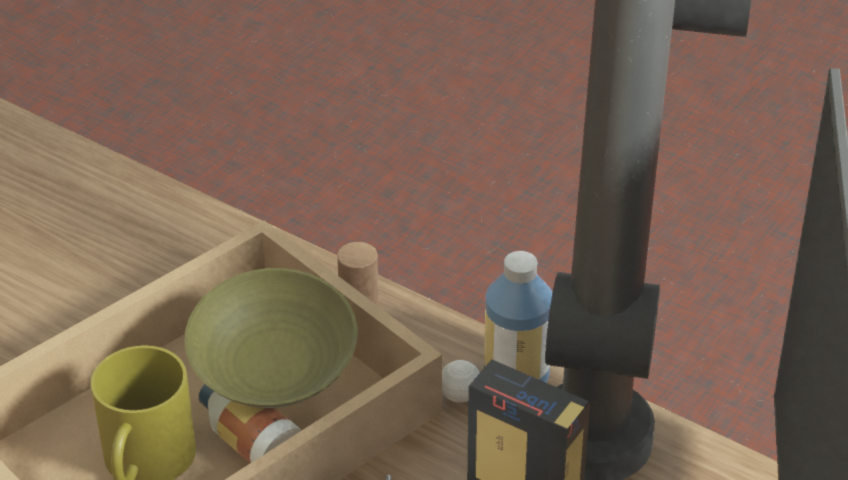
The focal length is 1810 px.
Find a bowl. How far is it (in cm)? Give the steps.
Location: (271, 337)
Endpoints: (185, 338), (356, 338)
Apparent size = 356 - 185 = 171 px
True size ~ 15.5 cm
Distance = focal length * true size / apparent size = 1810 * 15.5 / 171 = 164.1 cm
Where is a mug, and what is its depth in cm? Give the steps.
Location: (145, 432)
Endpoints: (97, 420), (190, 408)
Apparent size = sqrt((190 - 97)**2 + (420 - 408)**2) = 94 px
True size ~ 8.2 cm
Distance = focal length * true size / apparent size = 1810 * 8.2 / 94 = 157.9 cm
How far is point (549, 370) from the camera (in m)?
1.740
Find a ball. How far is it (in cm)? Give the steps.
Location: (458, 380)
Endpoints: (449, 399), (465, 361)
Apparent size = sqrt((465 - 449)**2 + (399 - 361)**2) = 41 px
True size ~ 3.8 cm
Distance = focal length * true size / apparent size = 1810 * 3.8 / 41 = 167.8 cm
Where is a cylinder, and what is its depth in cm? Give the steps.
Location: (359, 268)
Endpoints: (338, 274), (377, 273)
Apparent size = sqrt((377 - 338)**2 + (274 - 273)**2) = 39 px
True size ~ 3.8 cm
Distance = focal length * true size / apparent size = 1810 * 3.8 / 39 = 176.4 cm
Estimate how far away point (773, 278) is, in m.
2.969
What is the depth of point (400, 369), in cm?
163.6
